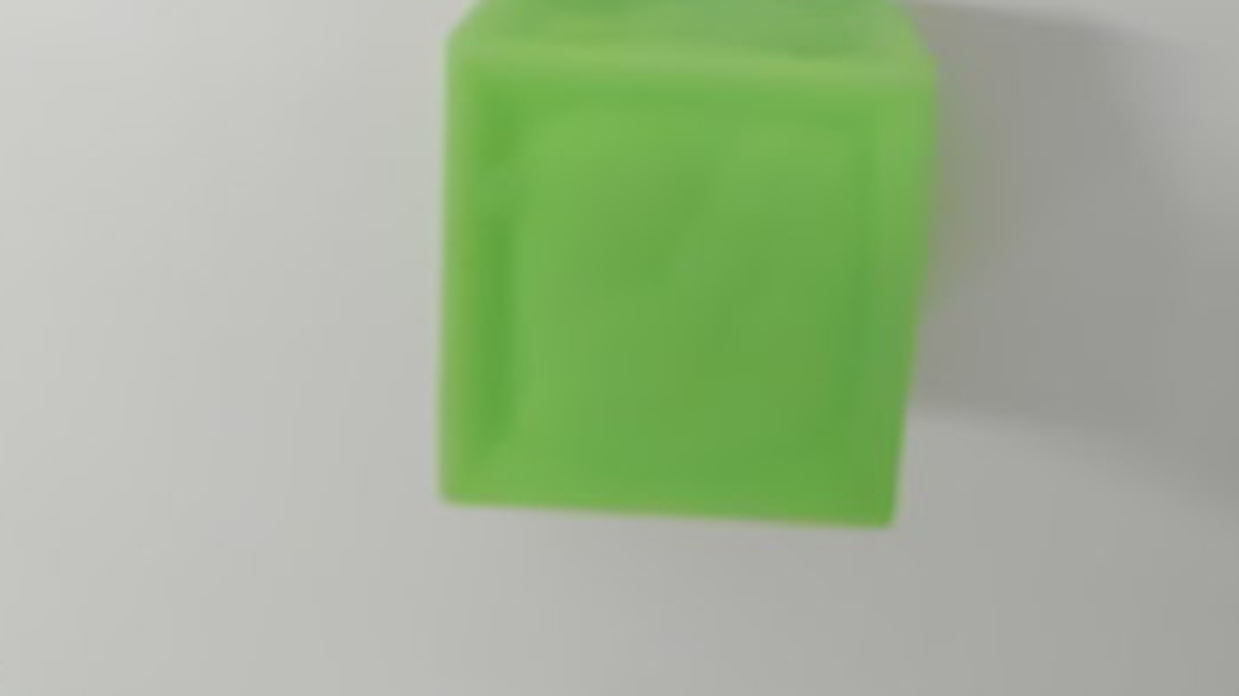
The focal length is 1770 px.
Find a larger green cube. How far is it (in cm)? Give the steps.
Position in the image: (684, 162)
Opposite edges: (445, 233), (920, 261)
Span in the image = √((920 - 445)² + (261 - 233)²) = 476 px
Actual span ≈ 5.2 cm
Distance = focal length · actual span / span in the image = 1770 · 5.2 / 476 = 19.3 cm
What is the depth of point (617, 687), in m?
0.27
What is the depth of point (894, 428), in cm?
19.8
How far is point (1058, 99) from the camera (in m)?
0.24
